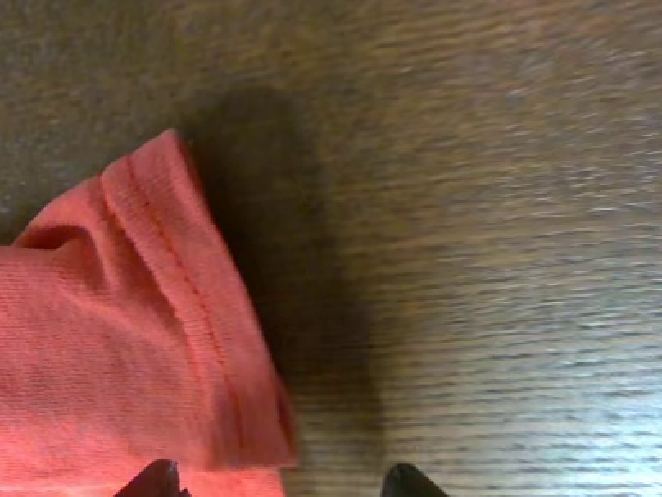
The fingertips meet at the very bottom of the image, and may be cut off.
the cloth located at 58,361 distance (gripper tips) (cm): 5.2
